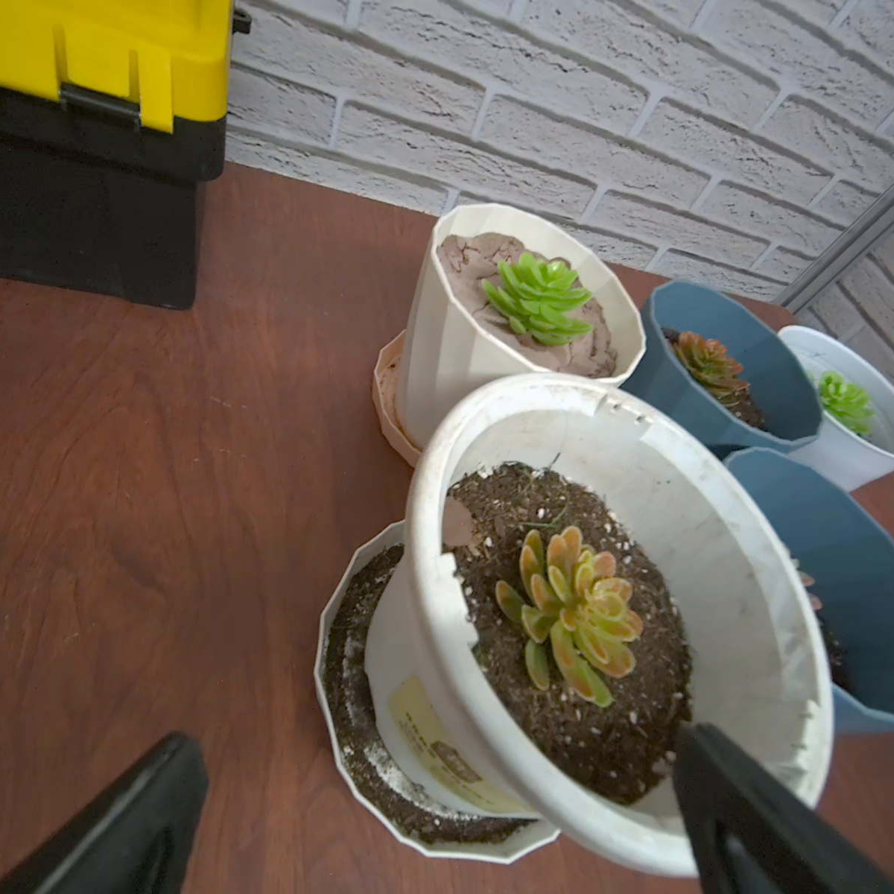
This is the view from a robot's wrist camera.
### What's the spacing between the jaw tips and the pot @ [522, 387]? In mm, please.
Distance from the claw tips to the pot @ [522, 387] is estimated at 139mm.

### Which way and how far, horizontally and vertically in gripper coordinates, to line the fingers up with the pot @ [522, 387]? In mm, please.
To line the gripper up with the pot @ [522, 387] in its own frame, it should move 32mm right and 21mm up.

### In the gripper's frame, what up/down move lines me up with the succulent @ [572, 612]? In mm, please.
The up/down offset of the succulent @ [572, 612] from the tool axis, in the tool frame, is 46mm down.

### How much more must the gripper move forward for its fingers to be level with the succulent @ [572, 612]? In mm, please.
The along-axis distance from the fingertips to the succulent @ [572, 612] works out to 84mm.

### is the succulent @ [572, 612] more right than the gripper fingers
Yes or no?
Yes.

